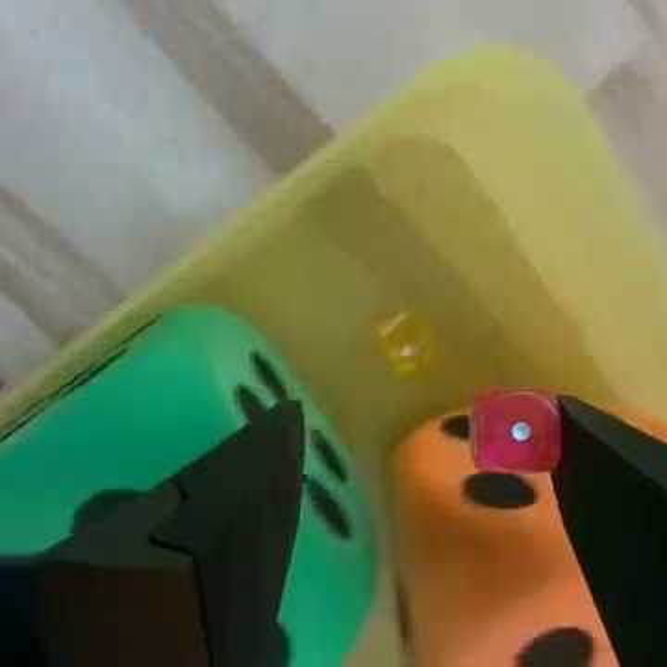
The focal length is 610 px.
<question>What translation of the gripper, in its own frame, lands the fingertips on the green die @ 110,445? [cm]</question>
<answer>About 6.0 centimetres to the left, 0.2 centimetres down and 0.1 centimetres back.</answer>
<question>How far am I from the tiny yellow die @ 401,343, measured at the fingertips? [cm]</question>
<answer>Close to 7.8 centimetres.</answer>
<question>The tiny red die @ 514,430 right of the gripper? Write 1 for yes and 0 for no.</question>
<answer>1</answer>
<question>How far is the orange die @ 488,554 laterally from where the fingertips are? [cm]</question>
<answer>Approximately 1.2 centimetres to the right.</answer>
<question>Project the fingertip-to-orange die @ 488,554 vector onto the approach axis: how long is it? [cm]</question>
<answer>0.7 centimetres or so.</answer>
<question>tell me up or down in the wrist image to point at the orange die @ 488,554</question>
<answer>Camera frame says down.</answer>
